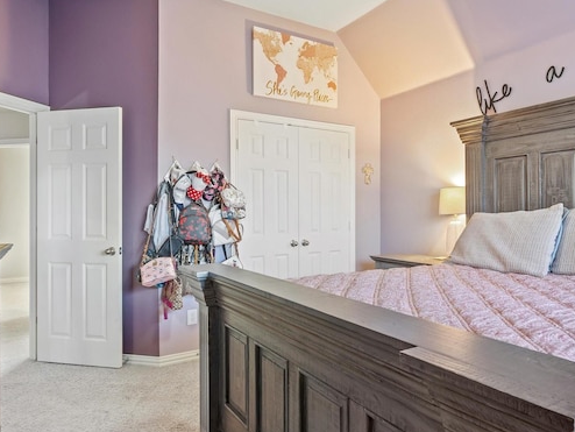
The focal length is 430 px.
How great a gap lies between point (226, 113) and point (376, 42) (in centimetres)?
162

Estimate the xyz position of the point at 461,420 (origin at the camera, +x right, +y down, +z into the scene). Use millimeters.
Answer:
(283, 332, 681)

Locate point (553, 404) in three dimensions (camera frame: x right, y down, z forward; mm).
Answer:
(349, 247, 541)

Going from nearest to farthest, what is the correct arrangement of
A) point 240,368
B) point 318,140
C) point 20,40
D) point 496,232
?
1. point 240,368
2. point 496,232
3. point 20,40
4. point 318,140

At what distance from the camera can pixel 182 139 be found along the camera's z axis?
359 centimetres

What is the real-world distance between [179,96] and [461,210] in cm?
253

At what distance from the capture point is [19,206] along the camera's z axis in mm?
7527

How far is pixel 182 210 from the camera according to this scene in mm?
3457

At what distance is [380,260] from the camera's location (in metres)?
3.91

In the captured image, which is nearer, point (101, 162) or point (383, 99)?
point (101, 162)

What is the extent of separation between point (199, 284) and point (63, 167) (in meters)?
2.24

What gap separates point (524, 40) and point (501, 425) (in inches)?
132

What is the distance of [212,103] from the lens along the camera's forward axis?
3.73 meters

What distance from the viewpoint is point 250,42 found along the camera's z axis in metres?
3.90

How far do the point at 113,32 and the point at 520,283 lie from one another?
11.5 ft

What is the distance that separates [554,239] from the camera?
237 cm

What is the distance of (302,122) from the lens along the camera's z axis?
413cm

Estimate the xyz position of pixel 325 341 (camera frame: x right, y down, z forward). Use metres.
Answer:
(0.11, 0.35, 1.20)

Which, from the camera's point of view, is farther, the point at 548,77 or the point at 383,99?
the point at 383,99

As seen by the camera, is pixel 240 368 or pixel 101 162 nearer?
pixel 240 368

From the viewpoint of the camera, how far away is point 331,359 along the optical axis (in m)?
1.19

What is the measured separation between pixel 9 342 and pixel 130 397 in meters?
1.99

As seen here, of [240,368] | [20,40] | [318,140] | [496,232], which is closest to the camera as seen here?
[240,368]
